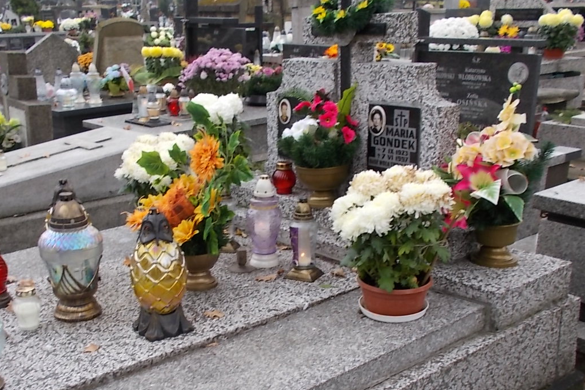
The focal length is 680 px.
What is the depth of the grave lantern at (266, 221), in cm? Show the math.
Opposite edges: (263, 174), (263, 268)
Physical size ≈ 35.8 cm
Size in pixels = 268 - 174 = 94 px
Depth = focal length * physical size / size in pixels = 680 * 35.8 / 94 = 259.0 cm
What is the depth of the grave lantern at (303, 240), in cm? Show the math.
Opposite edges: (306, 199), (299, 281)
Physical size ≈ 29.0 cm
Size in pixels = sqrt((306 - 299)^2 + (281 - 199)^2) = 82 px
Depth = focal length * physical size / size in pixels = 680 * 29.0 / 82 = 240.5 cm
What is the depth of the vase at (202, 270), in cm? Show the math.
Opposite edges: (202, 254), (202, 291)
Physical size ≈ 12.4 cm
Size in pixels = 291 - 254 = 37 px
Depth = focal length * physical size / size in pixels = 680 * 12.4 / 37 = 227.9 cm
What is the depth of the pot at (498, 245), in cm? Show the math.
Opposite edges: (471, 259), (517, 260)
Physical size ≈ 16.0 cm
Size in pixels = sqrt((517 - 471)^2 + (260 - 259)^2) = 46 px
Depth = focal length * physical size / size in pixels = 680 * 16.0 / 46 = 236.5 cm
